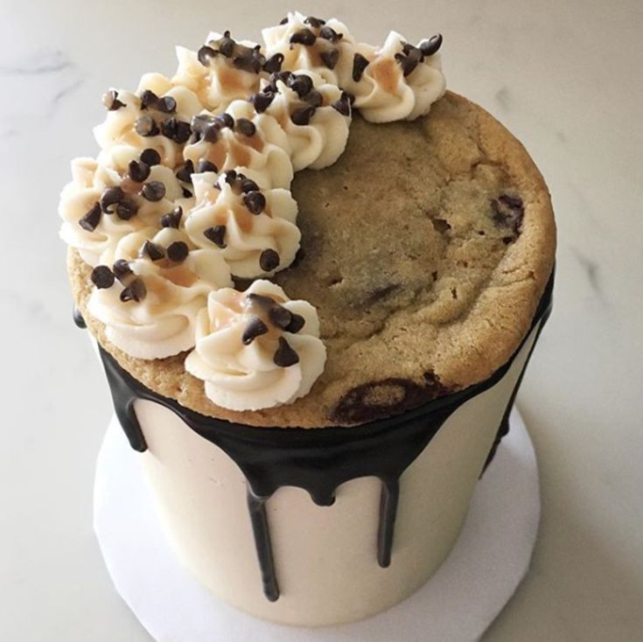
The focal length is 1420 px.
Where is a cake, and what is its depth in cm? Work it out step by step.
Location: (310, 306)
Opposite edges: (292, 13), (331, 621)
Size in the image = √((331 − 292)² + (621 − 13)²) = 609 px
Physical size ≈ 20.0 cm
Distance = focal length × physical size / size in the image = 1420 × 20.0 / 609 = 46.6 cm
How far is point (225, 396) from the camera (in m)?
0.423
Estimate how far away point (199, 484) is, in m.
0.471
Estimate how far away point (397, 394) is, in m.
0.430
